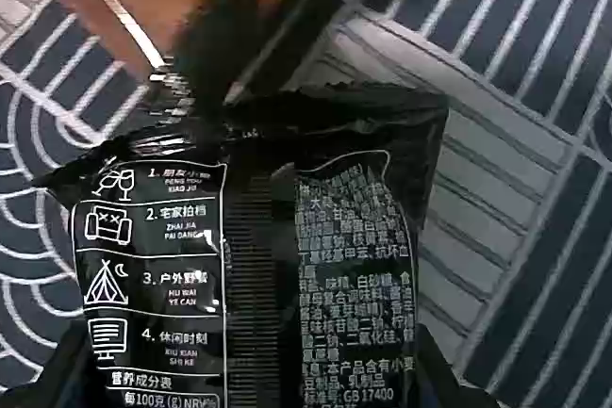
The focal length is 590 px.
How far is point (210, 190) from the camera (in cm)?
10.8
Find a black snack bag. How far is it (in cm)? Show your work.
Location: (248, 242)
Endpoints: (85, 318), (416, 337)
Size in pixels = √((416 - 85)² + (337 - 318)²) = 332 px
Real size ≈ 5.9 cm
Distance from the camera = focal length · real size / size in pixels = 590 · 5.9 / 332 = 10.5 cm
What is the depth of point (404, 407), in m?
0.093
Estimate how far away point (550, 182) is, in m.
0.139
